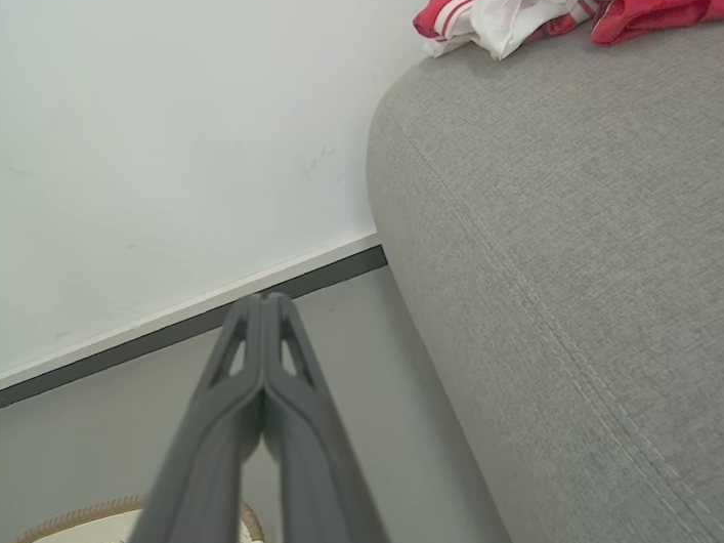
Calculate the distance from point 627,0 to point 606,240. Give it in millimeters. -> It comes to 148 millimeters.
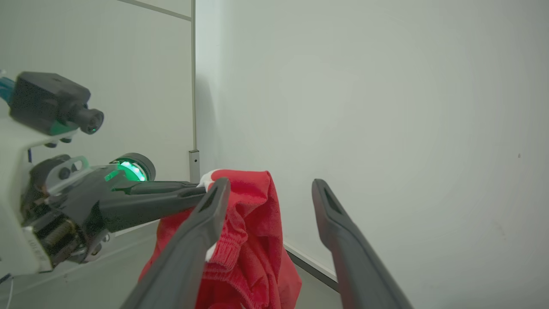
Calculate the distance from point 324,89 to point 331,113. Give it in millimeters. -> It comes to 77 millimeters.
